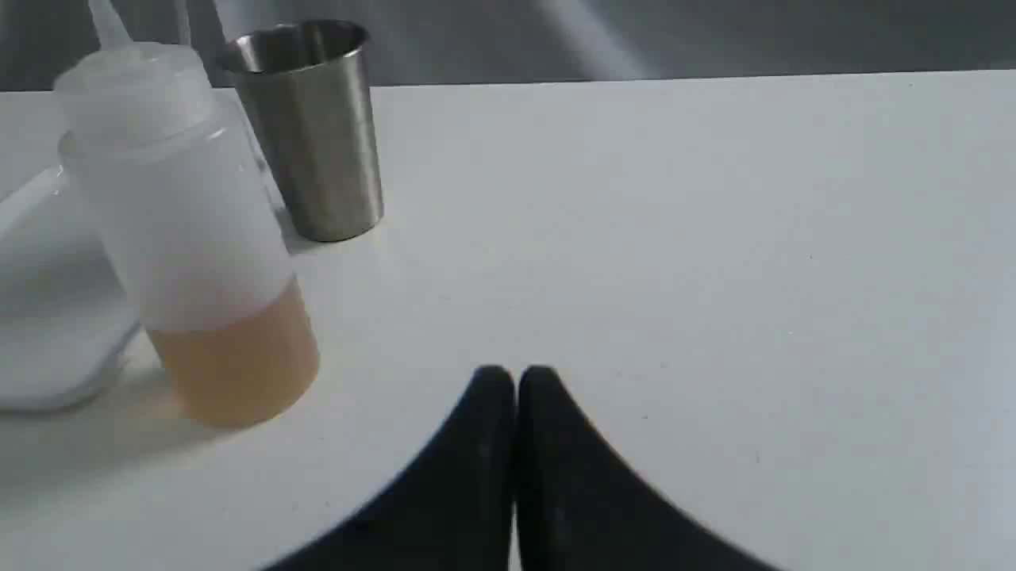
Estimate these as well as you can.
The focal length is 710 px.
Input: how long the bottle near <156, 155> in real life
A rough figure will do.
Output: It's 18 cm long.
